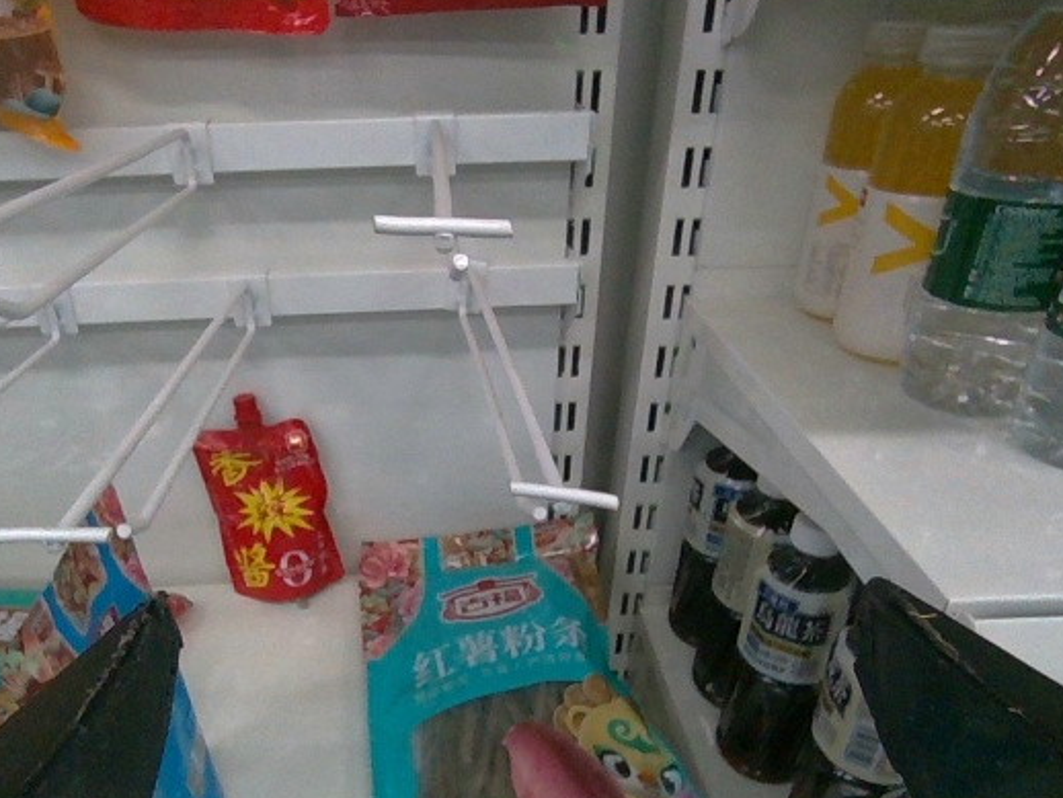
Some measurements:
Q1. If a robot mixed up left and right and fetched what it thought was the left one of the teal noodle packet at column 530, row 796 and the red pouch at column 261, row 470 in this image, which would it bring, the red pouch at column 261, row 470 or the teal noodle packet at column 530, row 796?
A1. the teal noodle packet

Q2. If motion from the bottle at column 891, row 48's position to the red pouch at column 261, row 470's position continued one more equal step, would it end up to the right or left of the red pouch at column 261, row 470?
A2. left

Q3. Seen from the camera, which direction should I sweep my arm to get from the teal noodle packet at column 530, row 796 over to the bottle at column 891, row 48: right or left?
A3. right

